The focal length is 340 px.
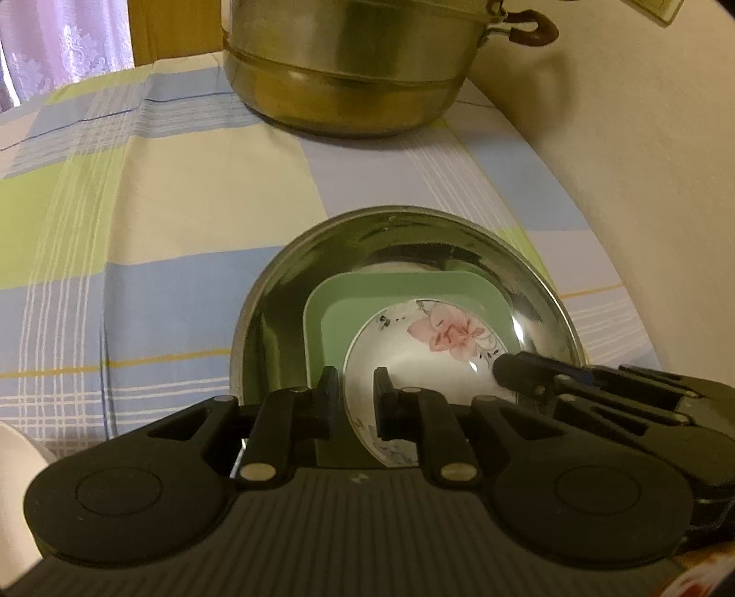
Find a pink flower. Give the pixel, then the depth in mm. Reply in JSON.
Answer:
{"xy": [452, 333], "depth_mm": 198}

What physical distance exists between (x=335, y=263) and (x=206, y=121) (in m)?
0.219

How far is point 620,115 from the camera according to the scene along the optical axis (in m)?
0.255

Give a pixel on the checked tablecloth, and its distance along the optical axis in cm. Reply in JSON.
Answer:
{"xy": [184, 221], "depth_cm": 22.6}

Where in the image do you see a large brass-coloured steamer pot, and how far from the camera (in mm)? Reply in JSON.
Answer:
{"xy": [349, 69], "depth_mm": 224}

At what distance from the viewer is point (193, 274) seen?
8.18 inches

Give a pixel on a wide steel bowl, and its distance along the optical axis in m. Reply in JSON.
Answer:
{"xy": [285, 294], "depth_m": 0.186}

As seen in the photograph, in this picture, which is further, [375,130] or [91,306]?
[375,130]

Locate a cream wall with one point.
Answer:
[643,161]

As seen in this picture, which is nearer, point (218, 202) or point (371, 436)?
point (371, 436)

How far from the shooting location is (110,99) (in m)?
0.285

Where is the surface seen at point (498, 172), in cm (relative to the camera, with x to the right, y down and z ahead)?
(15.0, -12.7, 33.0)

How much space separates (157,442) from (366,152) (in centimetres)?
29.3

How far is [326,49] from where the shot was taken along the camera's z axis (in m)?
0.209

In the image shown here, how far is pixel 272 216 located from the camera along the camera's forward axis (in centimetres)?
24.3

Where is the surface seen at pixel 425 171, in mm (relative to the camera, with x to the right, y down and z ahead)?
(62, -113, 303)

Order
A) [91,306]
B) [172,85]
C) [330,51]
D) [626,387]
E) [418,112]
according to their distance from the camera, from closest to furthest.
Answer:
[626,387], [91,306], [330,51], [418,112], [172,85]

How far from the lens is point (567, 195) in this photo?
0.345 m

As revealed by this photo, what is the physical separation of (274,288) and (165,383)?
0.285 ft

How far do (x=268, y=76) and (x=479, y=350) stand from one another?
0.863 ft

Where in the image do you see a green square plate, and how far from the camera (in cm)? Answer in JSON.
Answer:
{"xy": [331, 331], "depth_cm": 20.3}

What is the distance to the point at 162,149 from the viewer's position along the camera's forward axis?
0.257 metres

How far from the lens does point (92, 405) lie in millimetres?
152
